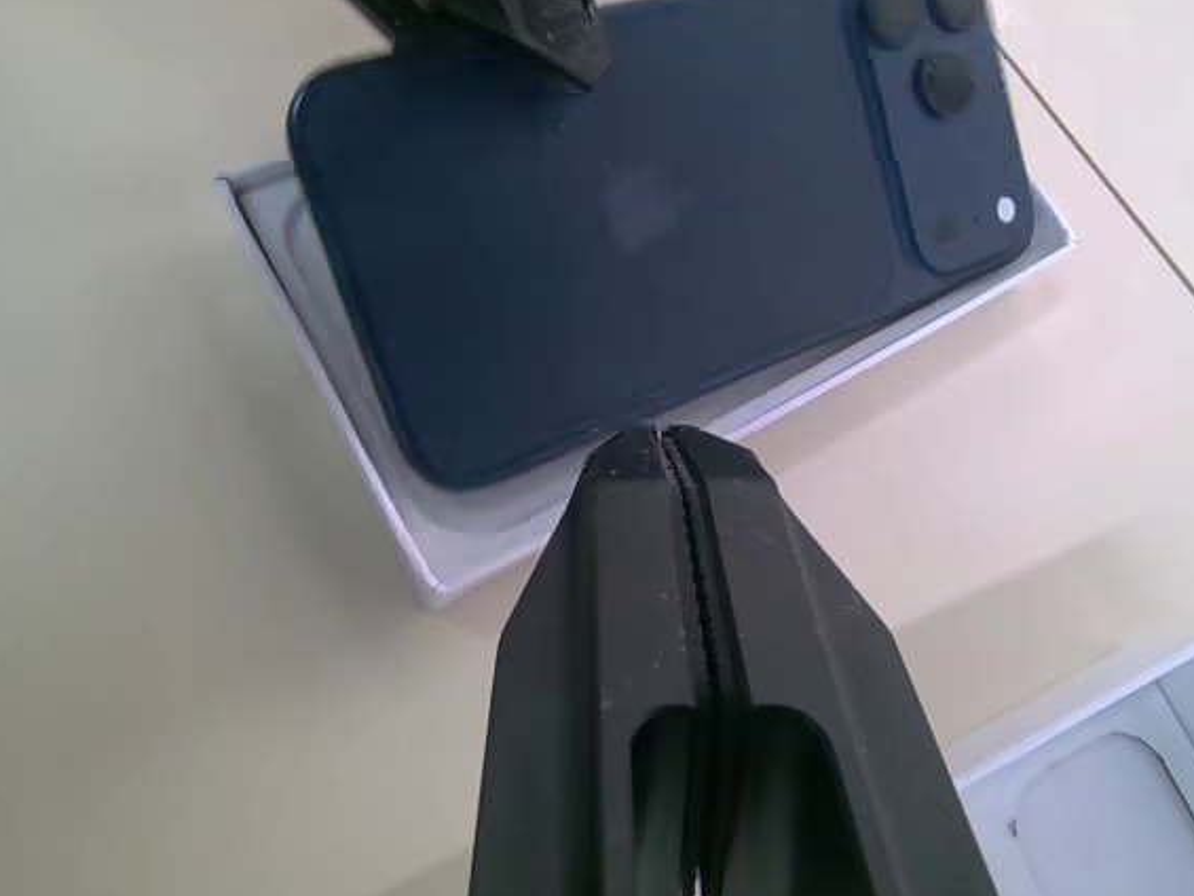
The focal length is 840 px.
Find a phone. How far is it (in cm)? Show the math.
Location: (789, 165)
Edge pixels: (620, 5), (720, 383)
Size in the image = √((720 - 620)² + (383 - 5)²) = 391 px
Physical size ≈ 7.6 cm
Distance from the camera = focal length · physical size / size in the image = 840 · 7.6 / 391 = 16.3 cm
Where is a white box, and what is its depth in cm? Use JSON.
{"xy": [459, 535], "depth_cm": 14.7}
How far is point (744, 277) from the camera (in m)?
0.171
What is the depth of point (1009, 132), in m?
0.207
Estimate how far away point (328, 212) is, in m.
0.137
